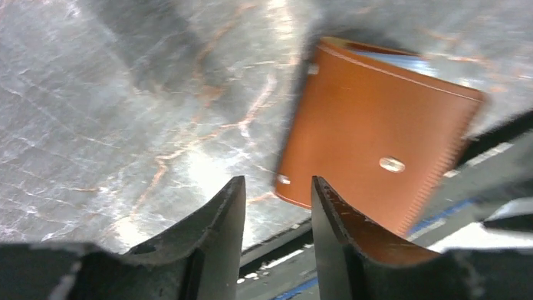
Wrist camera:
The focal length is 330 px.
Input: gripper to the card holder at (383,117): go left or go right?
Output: Right.
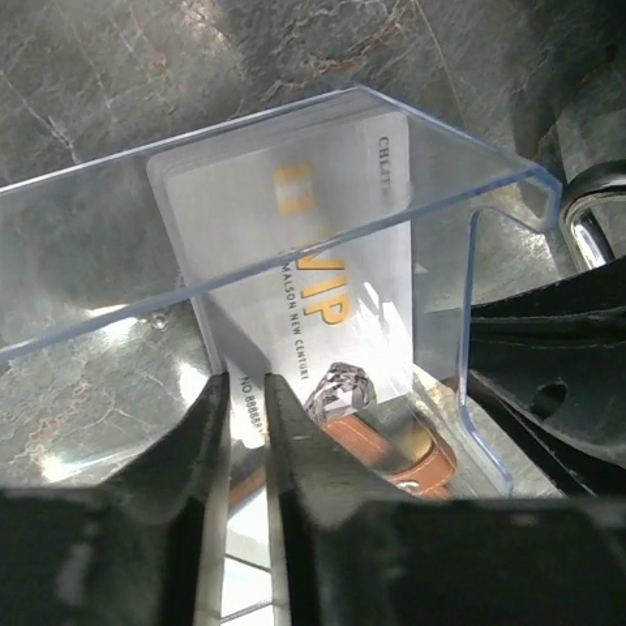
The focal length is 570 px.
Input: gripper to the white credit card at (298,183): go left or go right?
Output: Right.
